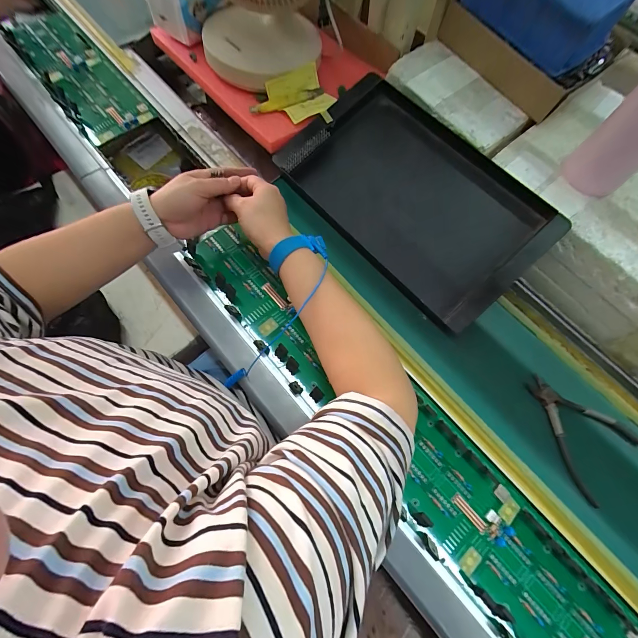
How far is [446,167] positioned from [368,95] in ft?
0.537

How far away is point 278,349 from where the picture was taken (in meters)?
0.393

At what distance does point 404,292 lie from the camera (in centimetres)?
43.6

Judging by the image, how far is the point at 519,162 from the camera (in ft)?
1.532

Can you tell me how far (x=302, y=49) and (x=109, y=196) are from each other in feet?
1.241

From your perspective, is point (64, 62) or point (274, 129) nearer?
point (274, 129)

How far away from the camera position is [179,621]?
4.51 inches

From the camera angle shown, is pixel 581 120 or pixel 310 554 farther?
pixel 581 120

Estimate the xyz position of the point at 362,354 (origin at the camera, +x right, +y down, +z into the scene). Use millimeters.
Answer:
(41, 34, 292)

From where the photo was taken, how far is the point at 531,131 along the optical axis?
49.2cm

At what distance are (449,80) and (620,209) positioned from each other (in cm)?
32.1

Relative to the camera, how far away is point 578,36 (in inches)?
16.47

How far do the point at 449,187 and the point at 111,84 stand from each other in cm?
59.6

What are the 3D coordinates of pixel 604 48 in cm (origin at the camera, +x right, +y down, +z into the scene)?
(44.1, -41.8, 48.0)

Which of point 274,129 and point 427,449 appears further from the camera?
point 274,129

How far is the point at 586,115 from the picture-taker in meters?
0.503

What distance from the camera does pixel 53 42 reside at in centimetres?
55.6

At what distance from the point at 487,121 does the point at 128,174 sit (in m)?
0.620

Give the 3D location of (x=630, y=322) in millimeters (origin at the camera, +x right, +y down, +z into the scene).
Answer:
(459, 5, 457)

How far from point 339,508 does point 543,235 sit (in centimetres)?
43.1

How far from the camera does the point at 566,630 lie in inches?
12.87

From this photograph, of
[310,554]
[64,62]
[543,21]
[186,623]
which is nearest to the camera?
[186,623]

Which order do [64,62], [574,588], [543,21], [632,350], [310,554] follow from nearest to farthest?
[310,554] → [574,588] → [543,21] → [632,350] → [64,62]
